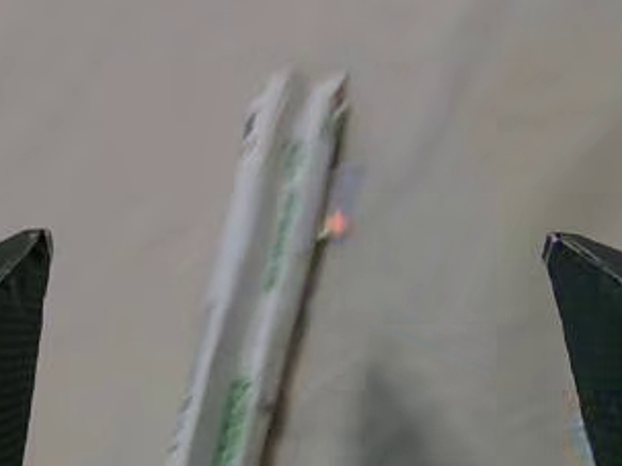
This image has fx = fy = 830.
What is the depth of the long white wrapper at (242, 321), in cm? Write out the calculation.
Physical span ≈ 2.4 cm
Edges: (206, 313), (294, 334)
Span in the image = √((294 - 206)² + (334 - 313)²) = 90 px
Distance = focal length × physical span / span in the image = 830 × 2.4 / 90 = 22.1 cm
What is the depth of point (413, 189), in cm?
20.9
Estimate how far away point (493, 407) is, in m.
0.164
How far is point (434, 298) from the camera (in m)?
0.187
